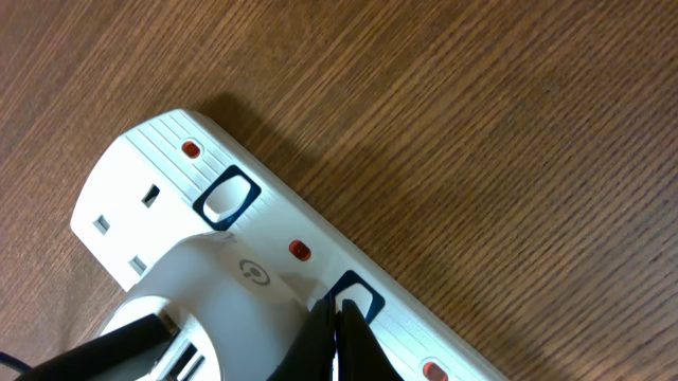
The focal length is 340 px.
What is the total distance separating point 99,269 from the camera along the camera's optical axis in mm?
162

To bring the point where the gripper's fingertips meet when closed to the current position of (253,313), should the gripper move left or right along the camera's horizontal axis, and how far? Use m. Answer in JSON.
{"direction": "left", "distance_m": 0.019}

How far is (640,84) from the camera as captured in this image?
0.343 feet

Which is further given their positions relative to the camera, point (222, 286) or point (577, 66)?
point (577, 66)

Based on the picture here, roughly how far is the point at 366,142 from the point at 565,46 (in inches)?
2.83

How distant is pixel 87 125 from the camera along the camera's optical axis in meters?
0.165

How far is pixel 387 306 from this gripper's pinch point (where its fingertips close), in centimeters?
2.0

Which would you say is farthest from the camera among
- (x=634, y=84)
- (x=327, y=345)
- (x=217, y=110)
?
(x=217, y=110)

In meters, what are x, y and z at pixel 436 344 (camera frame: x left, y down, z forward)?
(-0.030, 0.046, 0.102)

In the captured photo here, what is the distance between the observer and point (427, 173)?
12.2 cm

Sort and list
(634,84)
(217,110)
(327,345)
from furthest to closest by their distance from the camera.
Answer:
(217,110), (634,84), (327,345)

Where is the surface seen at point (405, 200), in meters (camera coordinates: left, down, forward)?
(-0.025, 0.004, 0.124)

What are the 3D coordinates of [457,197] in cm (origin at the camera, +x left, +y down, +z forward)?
(-4.2, 0.3, 11.9)

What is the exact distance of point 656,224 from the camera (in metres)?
0.103

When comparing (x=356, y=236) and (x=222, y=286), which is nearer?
(x=222, y=286)

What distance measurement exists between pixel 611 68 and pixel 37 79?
0.250 meters

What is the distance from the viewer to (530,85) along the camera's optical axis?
11.3 cm

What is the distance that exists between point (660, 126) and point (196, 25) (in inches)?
6.84

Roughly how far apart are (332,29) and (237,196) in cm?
7.3

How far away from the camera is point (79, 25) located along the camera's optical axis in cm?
16.8

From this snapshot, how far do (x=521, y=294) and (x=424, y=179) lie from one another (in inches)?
1.95

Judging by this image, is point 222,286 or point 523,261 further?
point 523,261

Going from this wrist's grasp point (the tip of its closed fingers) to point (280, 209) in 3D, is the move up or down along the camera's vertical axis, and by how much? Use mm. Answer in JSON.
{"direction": "up", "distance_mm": 28}

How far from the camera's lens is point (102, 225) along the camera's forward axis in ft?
0.425

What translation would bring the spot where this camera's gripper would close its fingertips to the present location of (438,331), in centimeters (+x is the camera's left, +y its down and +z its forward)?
(-3.2, 0.9, 1.0)

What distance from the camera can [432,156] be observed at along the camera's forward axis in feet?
0.397
